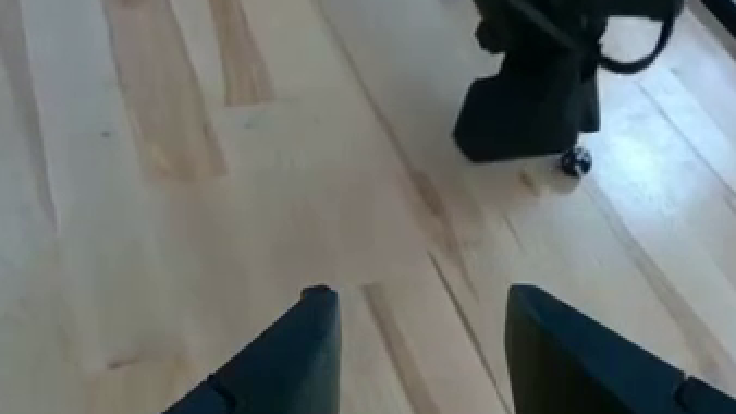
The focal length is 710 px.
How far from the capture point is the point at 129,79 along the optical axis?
1.312 ft

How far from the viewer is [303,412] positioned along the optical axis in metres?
0.075

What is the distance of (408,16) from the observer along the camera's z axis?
499 millimetres

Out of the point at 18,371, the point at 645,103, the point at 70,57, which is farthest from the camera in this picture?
the point at 645,103

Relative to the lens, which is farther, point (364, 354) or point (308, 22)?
point (308, 22)

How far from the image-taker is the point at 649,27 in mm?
567

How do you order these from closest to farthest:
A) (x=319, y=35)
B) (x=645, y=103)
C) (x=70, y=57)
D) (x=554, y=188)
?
(x=70, y=57)
(x=554, y=188)
(x=319, y=35)
(x=645, y=103)

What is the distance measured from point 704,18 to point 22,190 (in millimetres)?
541

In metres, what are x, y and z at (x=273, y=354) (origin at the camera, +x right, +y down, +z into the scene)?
(-0.011, 0.017, 0.081)

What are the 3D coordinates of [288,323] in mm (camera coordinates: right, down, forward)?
(-10, 15, 92)

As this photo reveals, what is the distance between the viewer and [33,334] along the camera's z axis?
299mm

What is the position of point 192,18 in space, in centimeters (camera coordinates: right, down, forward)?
(-10.9, -11.8, 44.4)

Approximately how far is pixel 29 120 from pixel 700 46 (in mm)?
494

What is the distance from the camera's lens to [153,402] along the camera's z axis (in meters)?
0.293

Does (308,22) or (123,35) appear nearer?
(123,35)

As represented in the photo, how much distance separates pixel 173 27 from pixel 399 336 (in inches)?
9.36

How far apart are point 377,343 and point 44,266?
15.5 cm

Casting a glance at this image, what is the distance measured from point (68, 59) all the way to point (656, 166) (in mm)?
366

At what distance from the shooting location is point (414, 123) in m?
0.434

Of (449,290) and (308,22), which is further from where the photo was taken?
(308,22)

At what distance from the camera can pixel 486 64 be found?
487 mm

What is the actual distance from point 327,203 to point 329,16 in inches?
6.30

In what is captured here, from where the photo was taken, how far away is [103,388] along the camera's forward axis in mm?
292
